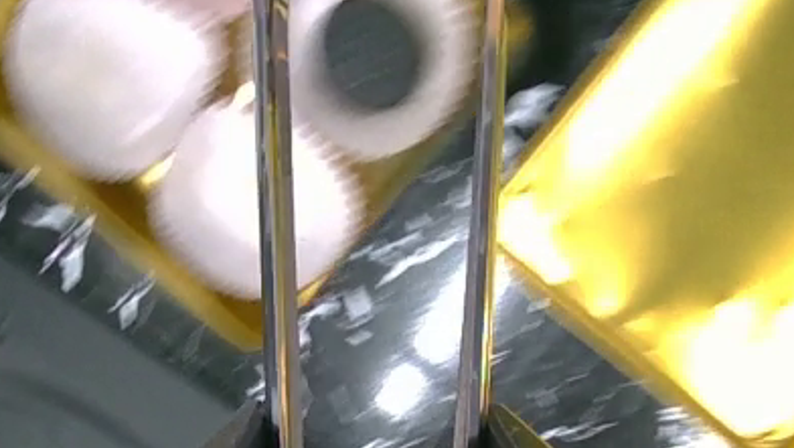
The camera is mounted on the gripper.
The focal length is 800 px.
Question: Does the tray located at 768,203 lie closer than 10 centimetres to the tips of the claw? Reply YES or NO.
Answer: NO.

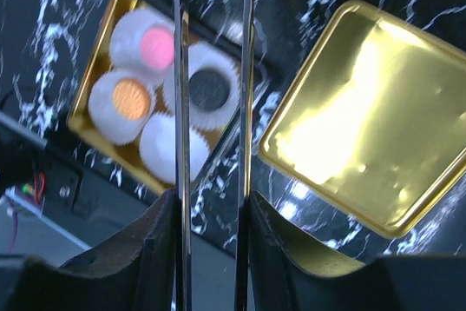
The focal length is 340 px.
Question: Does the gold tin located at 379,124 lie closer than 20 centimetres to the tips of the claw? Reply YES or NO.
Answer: NO.

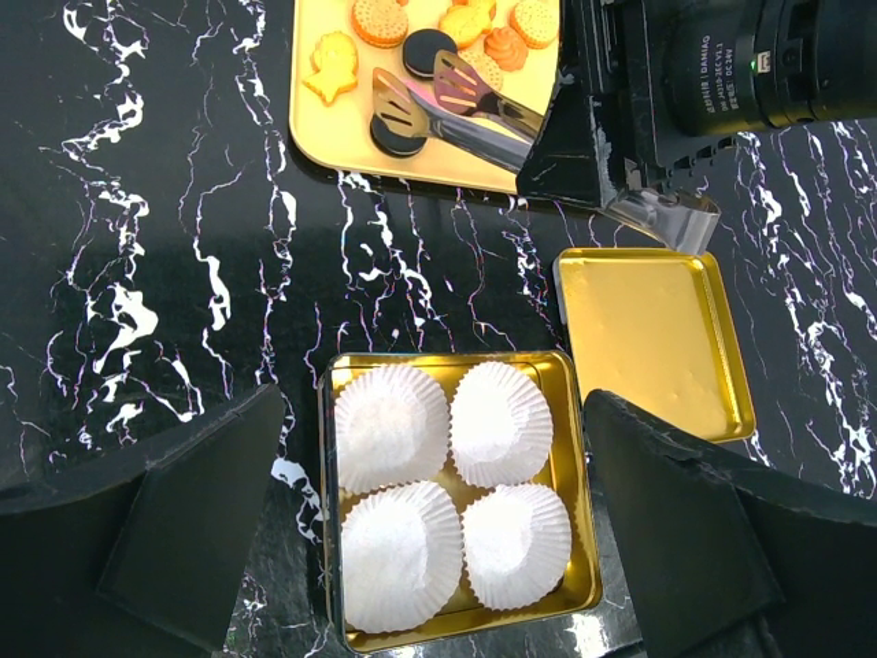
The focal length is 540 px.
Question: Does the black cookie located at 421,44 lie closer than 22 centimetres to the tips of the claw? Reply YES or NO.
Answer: NO.

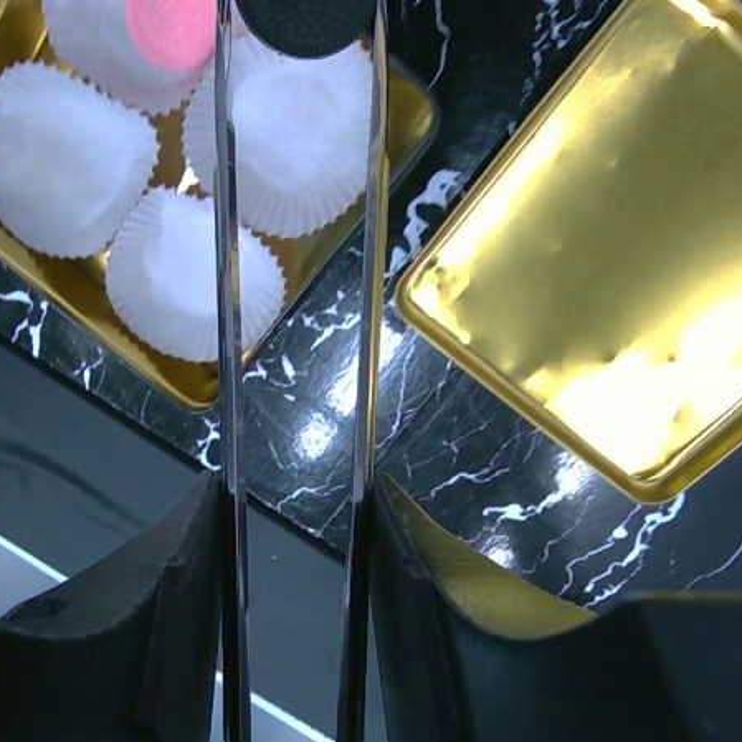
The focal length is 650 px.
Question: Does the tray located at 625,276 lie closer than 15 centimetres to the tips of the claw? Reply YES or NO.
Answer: NO.

